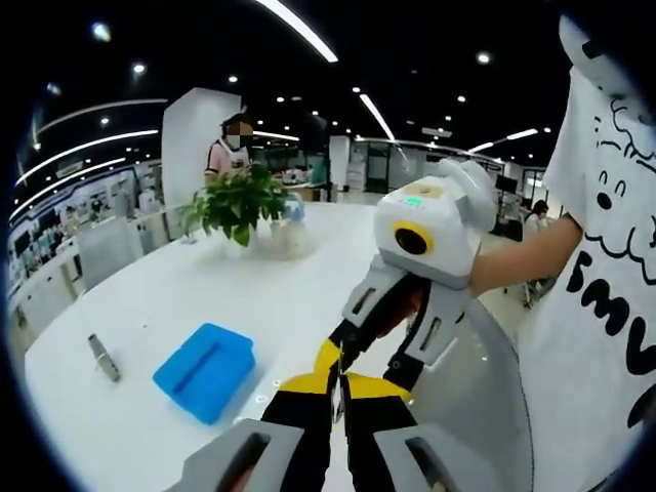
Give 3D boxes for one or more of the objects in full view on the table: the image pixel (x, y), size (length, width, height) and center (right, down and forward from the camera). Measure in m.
1. blue plastic tray: [203, 375], [0.170, 0.155, 0.049], [-0.217, 0.205, 0.284] m

